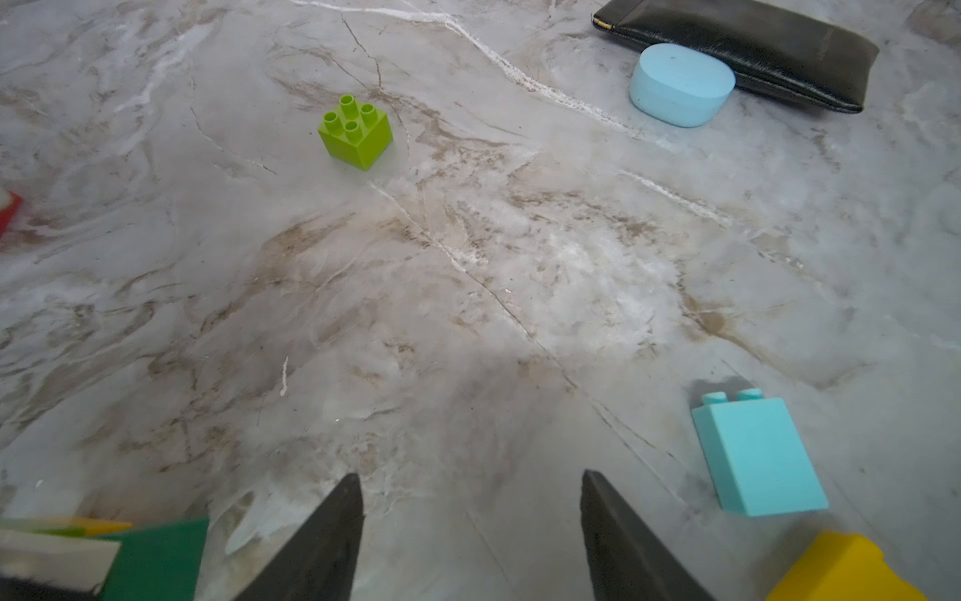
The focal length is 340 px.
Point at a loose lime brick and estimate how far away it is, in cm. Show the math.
Location: (356, 132)
Edge pixels: (343, 160), (368, 104)
Apparent size = √((368 − 343)² + (160 − 104)²) = 61 px
Physical size ≈ 3.6 cm
Distance from the camera = focal length × physical size / apparent size = 340 × 3.6 / 61 = 20.1 cm
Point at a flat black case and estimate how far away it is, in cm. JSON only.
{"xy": [743, 51], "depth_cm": 21.9}
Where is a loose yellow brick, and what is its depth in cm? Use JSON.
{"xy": [843, 567], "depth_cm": 12.0}
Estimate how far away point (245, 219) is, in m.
0.206
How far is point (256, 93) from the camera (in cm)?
25.3
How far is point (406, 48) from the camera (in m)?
0.270
